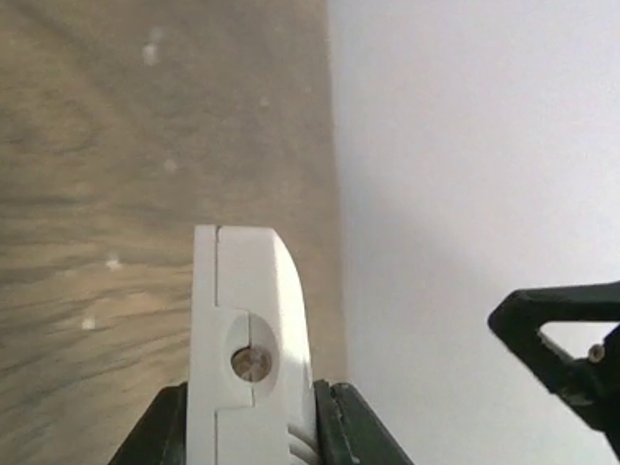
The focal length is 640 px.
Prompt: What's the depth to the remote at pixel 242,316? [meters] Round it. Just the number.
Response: 0.09

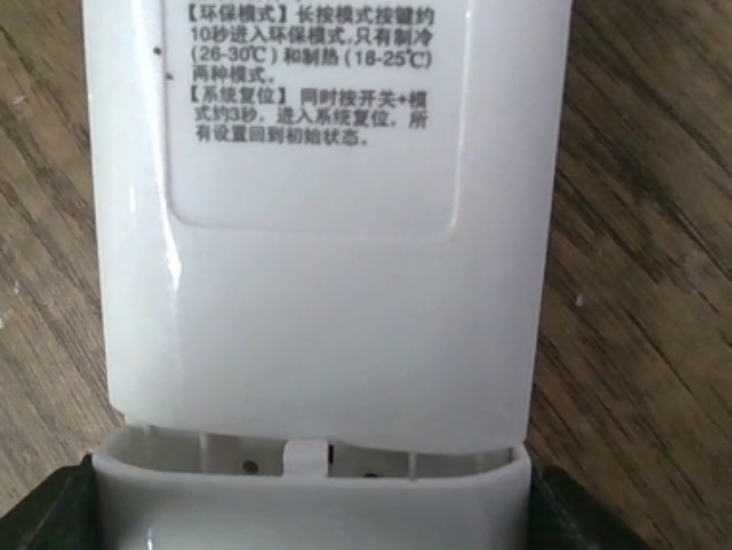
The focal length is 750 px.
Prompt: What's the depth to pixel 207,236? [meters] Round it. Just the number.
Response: 0.08

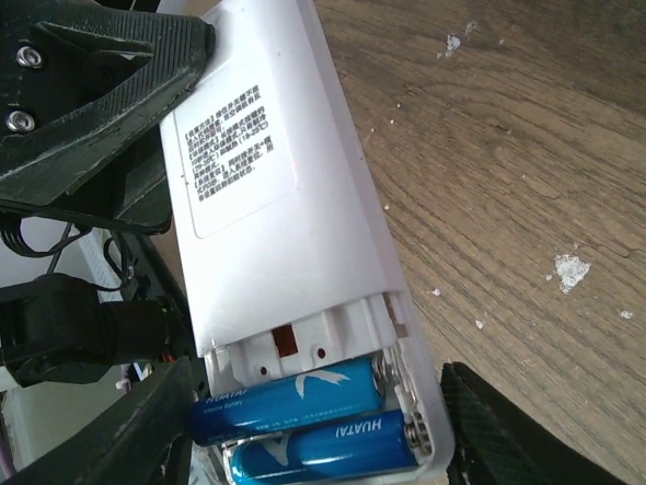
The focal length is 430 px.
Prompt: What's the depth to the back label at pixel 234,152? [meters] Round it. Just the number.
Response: 0.10

